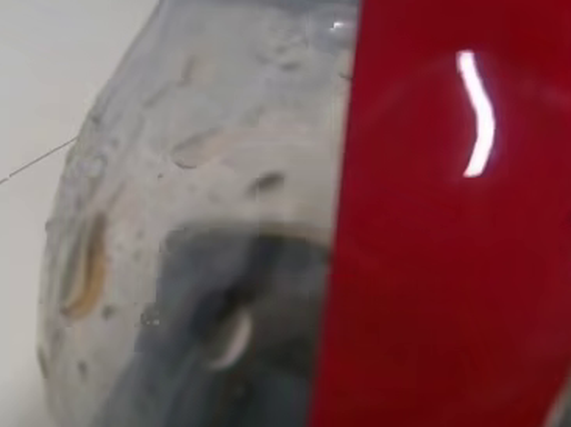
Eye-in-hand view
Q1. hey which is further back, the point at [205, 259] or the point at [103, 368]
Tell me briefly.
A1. The point at [205, 259].

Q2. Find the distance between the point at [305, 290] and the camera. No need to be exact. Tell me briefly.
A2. About 9 centimetres from the camera.

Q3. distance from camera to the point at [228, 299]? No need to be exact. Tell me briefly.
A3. I'd estimate 9 centimetres.

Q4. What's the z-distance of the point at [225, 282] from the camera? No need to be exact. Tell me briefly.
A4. Close to 9 centimetres.

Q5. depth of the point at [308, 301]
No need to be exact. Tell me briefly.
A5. The point at [308, 301] sits about 9 centimetres away.

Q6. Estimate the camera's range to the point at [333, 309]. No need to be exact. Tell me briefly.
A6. Looks like 9 centimetres.

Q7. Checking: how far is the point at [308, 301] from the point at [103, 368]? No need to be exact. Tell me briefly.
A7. Estimated: 3 centimetres.

